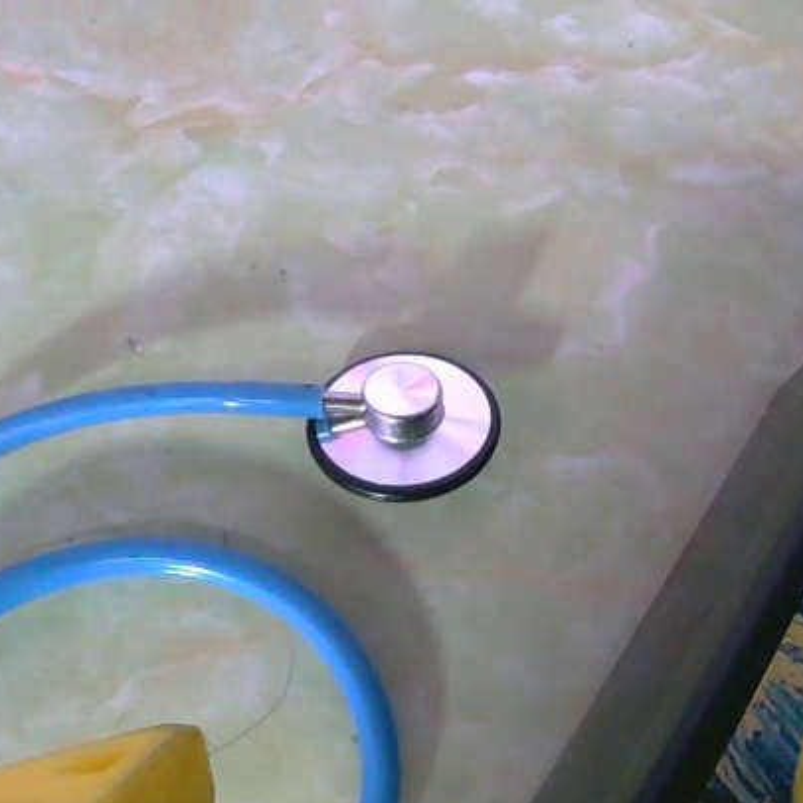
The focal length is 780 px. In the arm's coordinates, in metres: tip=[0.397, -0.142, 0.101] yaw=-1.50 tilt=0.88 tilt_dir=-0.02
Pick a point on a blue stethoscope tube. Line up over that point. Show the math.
Blue stethoscope tube: at (97, 572)
Going straight down, the gripper lands at: (458, 741)
Error right in the image: about -0.081 m
Error up in the image: about 0.033 m
Image right, in the arm's axes = (cos(yaw), sin(yaw)) = (cos(-1.50), sin(-1.50)) = (0.071, -0.997)
Image up, in the arm's axes = (-sin(yaw), cos(yaw)) = (0.997, 0.071)
Move = error right * image right + error up * image up = -0.081 * (0.071, -0.997) + 0.033 * (0.997, 0.071) = (0.027, 0.083) m
New position = tip + move = (0.397, -0.142) + (0.027, 0.083) = (0.424, -0.059) m
Distance to move = sqrt(0.027^2 + 0.083^2) = 0.087 m
Lined up to begin with (within 0.02 m)? 0.087 >= 0.02, so no
